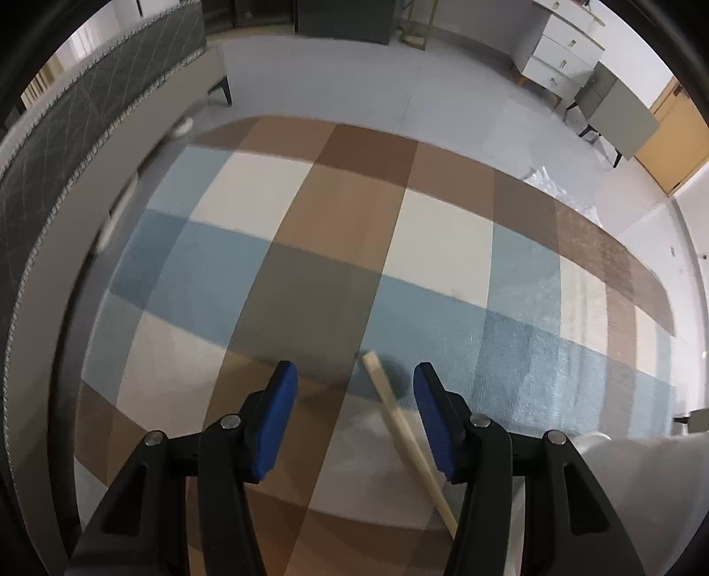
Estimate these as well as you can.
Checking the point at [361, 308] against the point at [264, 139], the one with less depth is the point at [361, 308].
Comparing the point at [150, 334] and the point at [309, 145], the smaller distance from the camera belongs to the point at [150, 334].
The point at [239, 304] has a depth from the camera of 12cm.
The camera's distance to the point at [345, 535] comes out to 9cm.
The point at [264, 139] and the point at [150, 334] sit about 14cm from each other.
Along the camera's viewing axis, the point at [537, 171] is 66cm out.
